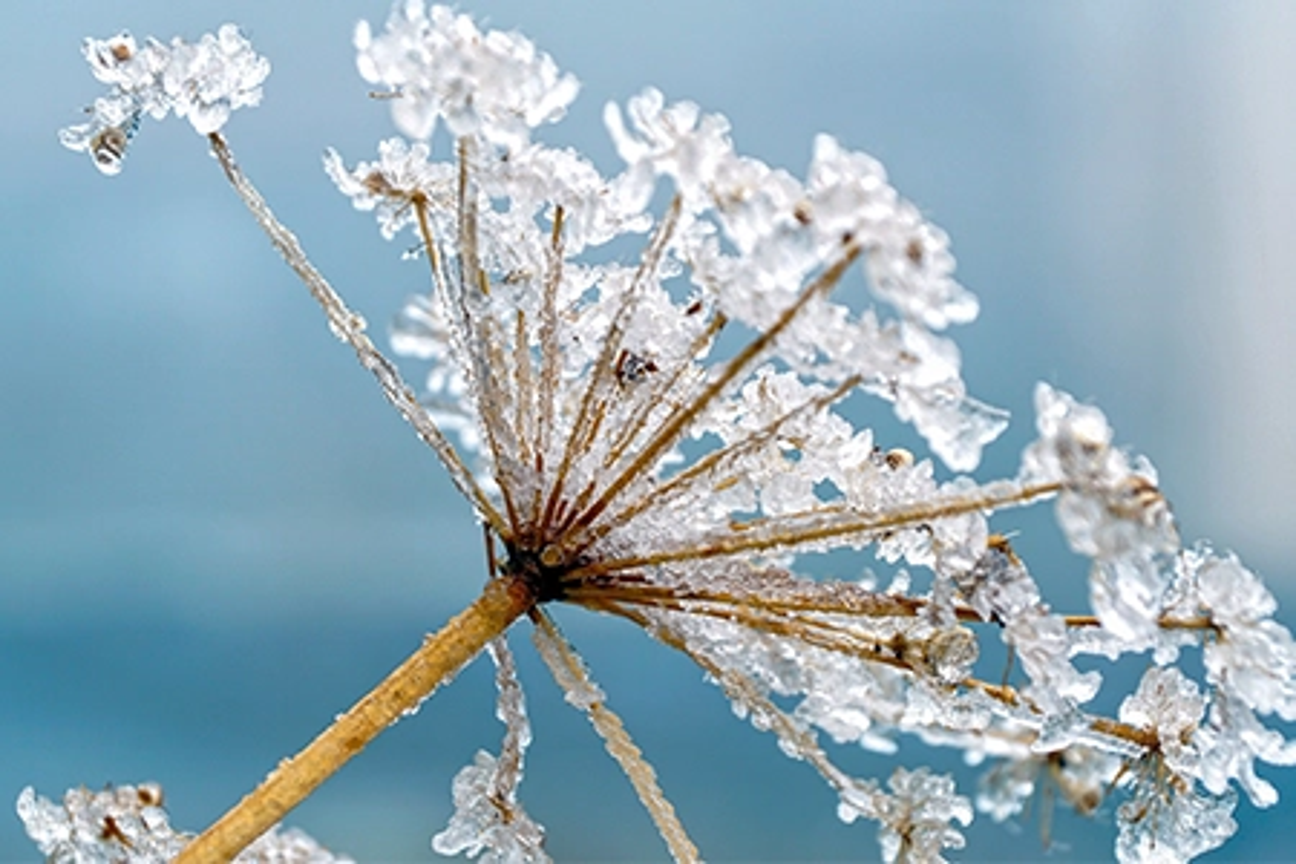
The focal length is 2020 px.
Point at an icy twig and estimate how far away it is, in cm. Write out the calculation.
Location: (355, 335)
Opposite edges: (208, 136), (505, 534)
Size in pixels = sqrt((505 - 208)**2 + (534 - 136)**2) = 497 px
Physical size ~ 3.6 cm
Depth = focal length * physical size / size in pixels = 2020 * 3.6 / 497 = 14.6 cm
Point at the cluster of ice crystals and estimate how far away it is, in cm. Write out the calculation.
Location: (1104, 514)
Opposite edges: (1044, 384), (1156, 637)
Size in pixels = sqrt((1156 - 1044)**2 + (637 - 384)**2) = 277 px
Physical size ~ 1.6 cm
Depth = focal length * physical size / size in pixels = 2020 * 1.6 / 277 = 11.7 cm
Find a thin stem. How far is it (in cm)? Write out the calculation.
Location: (822, 531)
Opposite edges: (568, 577), (1058, 485)
Size in pixels = sqrt((1058 - 568)**2 + (577 - 485)**2) = 499 px
Physical size ~ 3.4 cm
Depth = focal length * physical size / size in pixels = 2020 * 3.4 / 499 = 13.8 cm
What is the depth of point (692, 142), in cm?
12.4
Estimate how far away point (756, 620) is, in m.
0.141
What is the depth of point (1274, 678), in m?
0.126
